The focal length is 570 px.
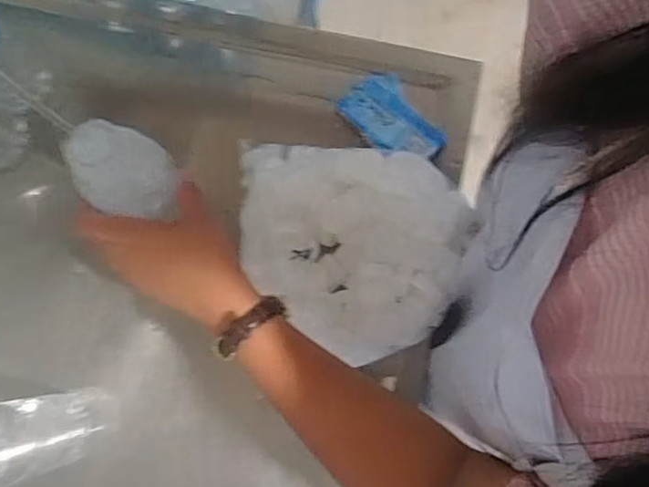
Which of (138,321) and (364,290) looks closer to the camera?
(364,290)

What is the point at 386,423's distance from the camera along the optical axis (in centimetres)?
39.4

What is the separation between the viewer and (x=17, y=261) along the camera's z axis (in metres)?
0.558

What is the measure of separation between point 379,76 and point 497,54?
12.0cm

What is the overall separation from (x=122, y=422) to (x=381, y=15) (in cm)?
47.2

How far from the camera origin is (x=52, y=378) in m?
0.543

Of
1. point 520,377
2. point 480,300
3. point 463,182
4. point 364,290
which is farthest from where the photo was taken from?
point 463,182

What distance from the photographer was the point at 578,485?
0.819 feet

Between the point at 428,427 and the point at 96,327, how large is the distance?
1.079ft

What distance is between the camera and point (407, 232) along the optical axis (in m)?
0.493

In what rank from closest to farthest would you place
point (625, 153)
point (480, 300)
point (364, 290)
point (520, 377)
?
point (625, 153) → point (520, 377) → point (480, 300) → point (364, 290)

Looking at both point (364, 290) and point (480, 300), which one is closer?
point (480, 300)

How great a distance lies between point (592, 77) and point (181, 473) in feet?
1.554

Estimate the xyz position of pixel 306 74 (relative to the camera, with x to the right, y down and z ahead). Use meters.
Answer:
(-0.018, -0.173, 0.582)

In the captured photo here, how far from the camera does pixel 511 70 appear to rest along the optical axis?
560 millimetres

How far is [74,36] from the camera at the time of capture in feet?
1.920

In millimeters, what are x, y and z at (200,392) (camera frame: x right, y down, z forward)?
(-116, 140, 538)

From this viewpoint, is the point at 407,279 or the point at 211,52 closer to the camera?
the point at 407,279

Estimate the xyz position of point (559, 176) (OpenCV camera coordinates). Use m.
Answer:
(0.113, -0.032, 0.267)

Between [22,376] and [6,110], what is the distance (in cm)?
25.3

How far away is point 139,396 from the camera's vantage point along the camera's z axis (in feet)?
1.779

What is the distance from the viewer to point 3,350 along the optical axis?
1.786 feet
